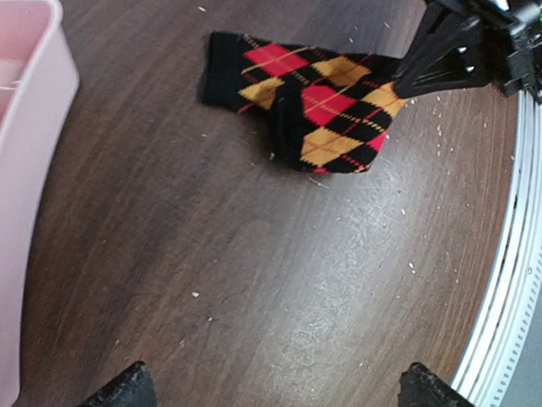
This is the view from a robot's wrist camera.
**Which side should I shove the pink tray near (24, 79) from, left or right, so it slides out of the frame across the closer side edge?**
right

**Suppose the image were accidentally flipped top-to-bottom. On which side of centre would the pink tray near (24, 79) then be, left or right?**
left

